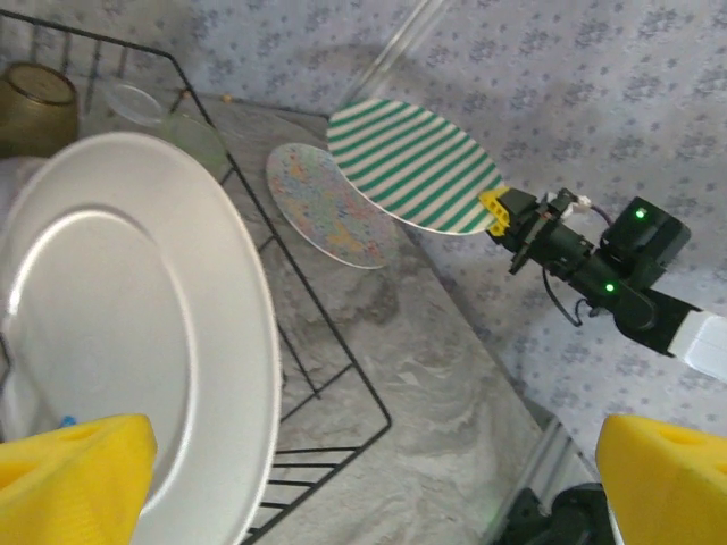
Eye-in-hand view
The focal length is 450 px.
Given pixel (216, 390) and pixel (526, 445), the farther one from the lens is pixel (526, 445).
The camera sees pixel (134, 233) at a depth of 225mm.
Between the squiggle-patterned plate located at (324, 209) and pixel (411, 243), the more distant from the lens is pixel (411, 243).
